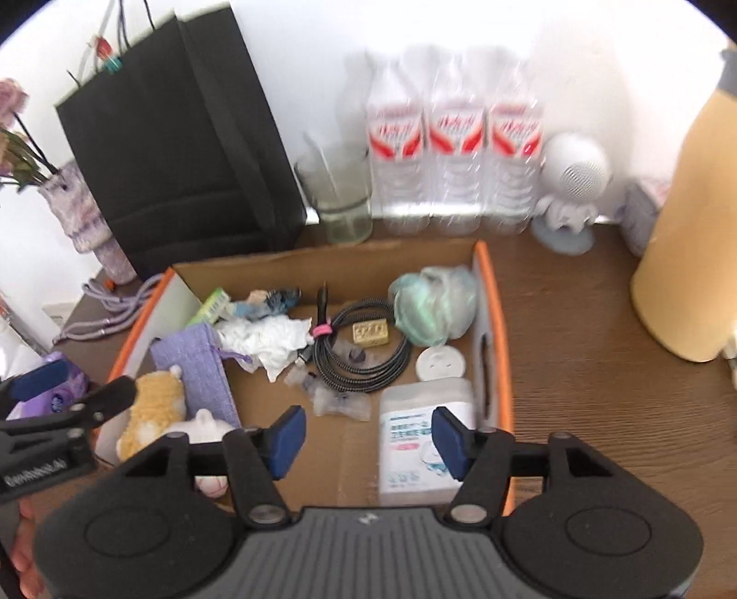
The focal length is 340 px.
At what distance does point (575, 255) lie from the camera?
1.111 ft

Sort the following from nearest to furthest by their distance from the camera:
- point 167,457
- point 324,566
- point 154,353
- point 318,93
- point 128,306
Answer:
point 324,566
point 167,457
point 154,353
point 318,93
point 128,306

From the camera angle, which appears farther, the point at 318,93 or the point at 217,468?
the point at 318,93

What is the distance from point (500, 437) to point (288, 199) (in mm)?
394

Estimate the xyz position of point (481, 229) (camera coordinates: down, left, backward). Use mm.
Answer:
(-124, -135, -386)

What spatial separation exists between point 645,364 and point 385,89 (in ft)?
1.19

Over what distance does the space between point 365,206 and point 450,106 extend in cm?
15.3

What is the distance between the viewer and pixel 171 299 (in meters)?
0.33

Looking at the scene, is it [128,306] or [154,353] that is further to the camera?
[128,306]

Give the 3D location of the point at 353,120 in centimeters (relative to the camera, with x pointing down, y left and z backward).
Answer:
(-24.2, 1.8, -33.8)

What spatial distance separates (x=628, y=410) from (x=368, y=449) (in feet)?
0.74

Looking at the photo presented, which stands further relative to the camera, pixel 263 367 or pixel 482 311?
pixel 263 367

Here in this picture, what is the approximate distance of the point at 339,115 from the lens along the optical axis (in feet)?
1.10

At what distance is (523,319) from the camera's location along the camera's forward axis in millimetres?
302

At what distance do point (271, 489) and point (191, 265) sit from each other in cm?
33.2

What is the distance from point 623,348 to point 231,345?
36.9cm

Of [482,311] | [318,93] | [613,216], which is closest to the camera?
[482,311]

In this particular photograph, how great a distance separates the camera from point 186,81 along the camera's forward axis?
0.681 ft

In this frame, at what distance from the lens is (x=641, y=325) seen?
0.27m

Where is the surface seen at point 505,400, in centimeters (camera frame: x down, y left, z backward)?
(4.0, -7.9, -18.7)

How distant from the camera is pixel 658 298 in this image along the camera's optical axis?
243mm

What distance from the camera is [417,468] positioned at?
19.5 centimetres

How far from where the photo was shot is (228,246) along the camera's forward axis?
1.219 feet
